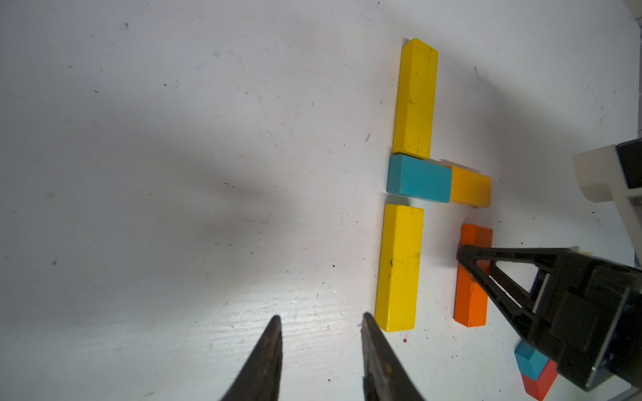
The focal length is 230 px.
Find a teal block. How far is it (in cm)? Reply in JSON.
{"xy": [422, 180], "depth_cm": 18.5}
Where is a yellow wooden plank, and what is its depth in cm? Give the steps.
Pixel: (471, 188)
Edge pixels: (465, 204), (472, 171)
Size in the image = √((472 - 465)² + (204 - 171)²) = 34 px
Physical size ≈ 3.0 cm
Distance from the camera = focal length × physical size / size in the image = 230 × 3.0 / 34 = 20.3 cm
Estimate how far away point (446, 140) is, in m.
0.22
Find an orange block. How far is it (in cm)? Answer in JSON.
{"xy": [471, 298], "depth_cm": 20.8}
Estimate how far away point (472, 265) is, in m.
0.20
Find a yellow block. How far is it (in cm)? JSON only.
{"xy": [395, 311], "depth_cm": 17.1}
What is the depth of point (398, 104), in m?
0.19
